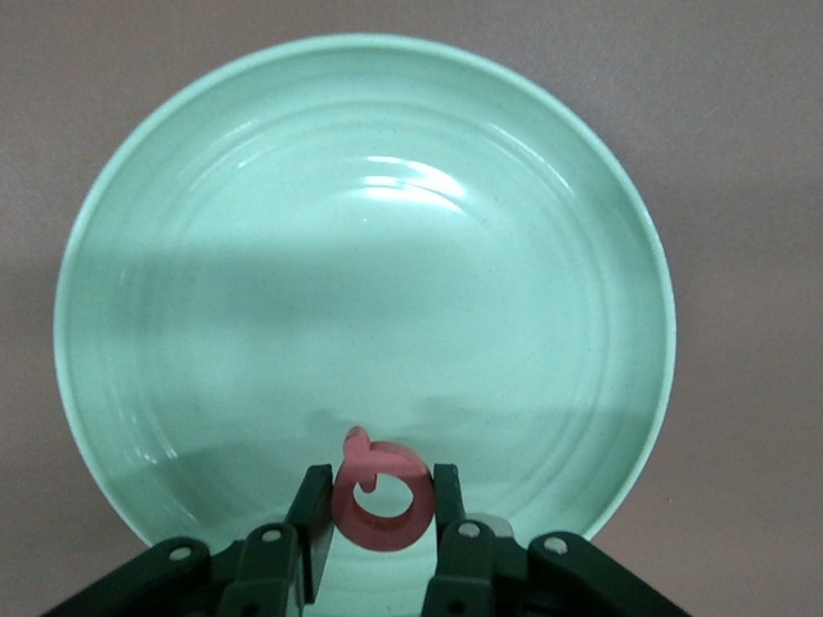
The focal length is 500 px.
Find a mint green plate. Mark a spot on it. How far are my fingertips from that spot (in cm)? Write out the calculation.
Where the fingertips would meet: pixel (381, 491), depth ≈ 16.4 cm
Mint green plate: pixel (257, 257), depth ≈ 17.0 cm
Ahead = object depth - fingertip depth = 17.0 - 16.4 = 0.6 cm
Right of the fingertips ≈ -4.3 cm
Down from the fingertips ≈ -7.8 cm
Straight-line distance = sqrt(ahead^2 + right^2 + down^2) = sqrt(0.6^2 + (-4.3)^2 + (-7.8)^2) = 8.9 cm
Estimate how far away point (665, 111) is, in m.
0.168
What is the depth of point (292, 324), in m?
0.176
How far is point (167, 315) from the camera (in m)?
0.172
